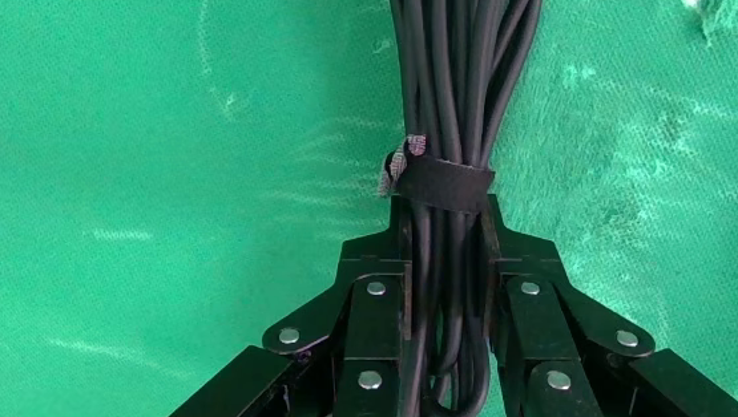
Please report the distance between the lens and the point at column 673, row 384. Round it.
0.09 m.
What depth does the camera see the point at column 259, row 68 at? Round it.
0.16 m.
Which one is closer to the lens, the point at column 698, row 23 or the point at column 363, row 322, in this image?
The point at column 363, row 322.
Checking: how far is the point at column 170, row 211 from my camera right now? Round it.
0.18 m.
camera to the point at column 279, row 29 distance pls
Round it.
0.16 m.
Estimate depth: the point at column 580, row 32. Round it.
0.15 m.
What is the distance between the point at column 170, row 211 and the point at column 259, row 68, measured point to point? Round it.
0.05 m.
